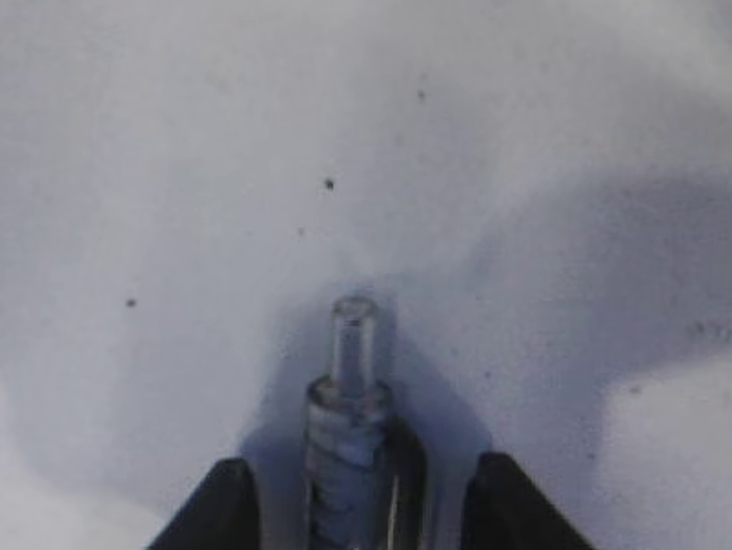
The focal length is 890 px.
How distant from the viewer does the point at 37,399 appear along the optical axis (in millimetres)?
120

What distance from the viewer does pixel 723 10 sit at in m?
0.101

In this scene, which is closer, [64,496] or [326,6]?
[326,6]

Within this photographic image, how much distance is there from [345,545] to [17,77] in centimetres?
7.0

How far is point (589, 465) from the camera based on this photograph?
11.8cm

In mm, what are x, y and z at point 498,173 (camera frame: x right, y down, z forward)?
(16, -12, 108)

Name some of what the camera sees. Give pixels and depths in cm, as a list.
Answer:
- pen [350, 523]: 11.1 cm

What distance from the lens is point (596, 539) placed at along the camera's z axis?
0.396 ft

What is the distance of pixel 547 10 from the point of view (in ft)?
0.335

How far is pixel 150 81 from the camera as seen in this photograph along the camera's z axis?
0.352 ft

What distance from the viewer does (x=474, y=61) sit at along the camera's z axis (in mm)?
104

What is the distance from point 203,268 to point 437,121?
35mm

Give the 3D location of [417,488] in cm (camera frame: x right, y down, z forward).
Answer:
(0.7, 2.8, 11.4)

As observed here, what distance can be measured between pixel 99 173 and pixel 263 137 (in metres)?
0.021

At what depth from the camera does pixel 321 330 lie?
0.115m
